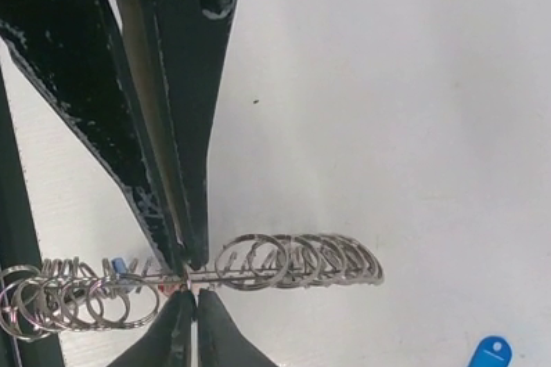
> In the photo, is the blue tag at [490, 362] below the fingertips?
Yes.
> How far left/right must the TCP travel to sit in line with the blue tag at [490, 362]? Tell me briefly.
Something like 19.2 centimeters to the right.
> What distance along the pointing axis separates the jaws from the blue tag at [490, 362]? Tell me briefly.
About 8.0 centimeters.
